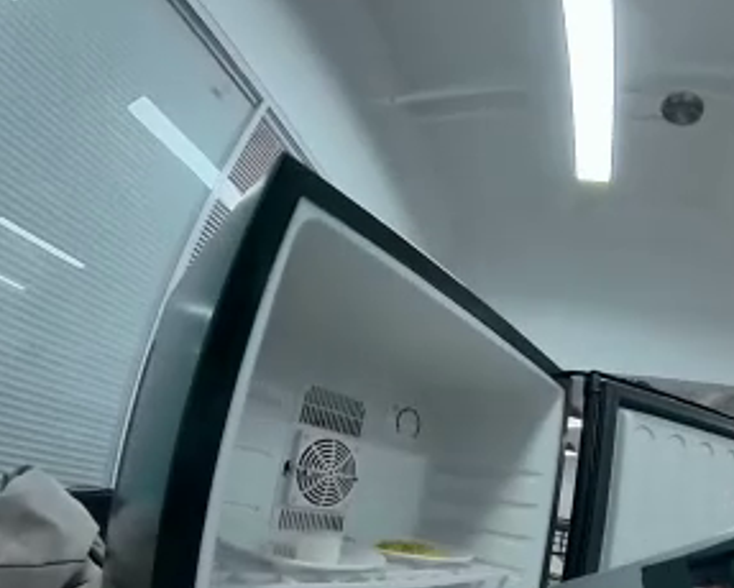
Prompt: how far the surface at 679,228 from the surface at 210,126
Use m.
Response: 3.22 m.

Prompt: Estimate the distance between the camera and the surface at 679,228. Use m.
Response: 2.62 m.

Prompt: How far does the surface at 425,175 lie from the point of view of this shot? Use m.
Response: 3.08 m.

Prompt: If you stretched a string from the surface at 702,356 straight to the surface at 297,497, how long would it be? Use m.
Response: 2.92 m.

Prompt: Does the surface at 326,407 lie farther from the camera than the surface at 702,356?
Response: No.

Prompt: whats closer to the camera the surface at 297,497 or the surface at 210,126
Response: The surface at 297,497.

